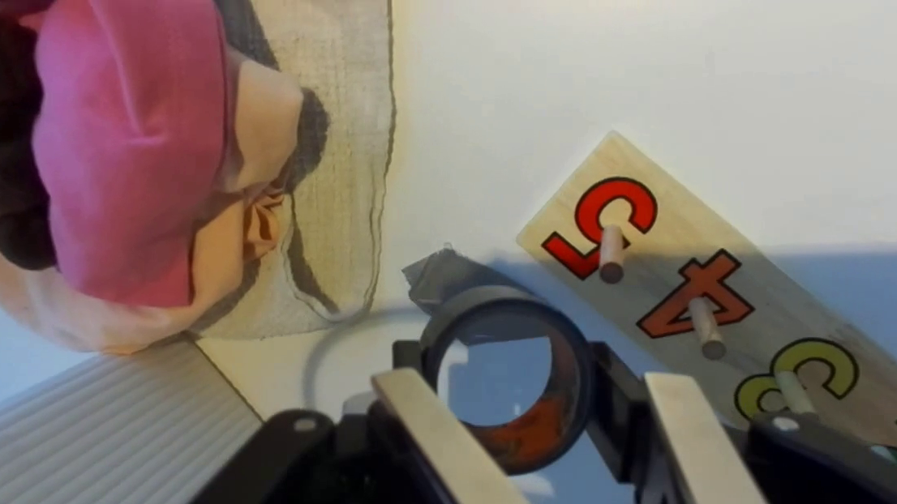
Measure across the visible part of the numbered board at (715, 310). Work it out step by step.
Real size ≈ 14.6 cm
Edges: (562, 185), (876, 443)
Size in pixels = √((876 − 562)² + (443 − 185)²) = 406 px
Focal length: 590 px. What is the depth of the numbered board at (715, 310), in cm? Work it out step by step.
Distance = focal length × real size / size in pixels = 590 × 14.6 / 406 = 21.2 cm
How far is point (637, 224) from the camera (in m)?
0.224
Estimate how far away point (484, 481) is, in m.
0.090
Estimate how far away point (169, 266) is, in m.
0.259
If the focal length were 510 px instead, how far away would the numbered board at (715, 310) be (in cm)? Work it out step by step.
Distance = focal length × real size / size in pixels = 510 × 14.6 / 406 = 18.3 cm
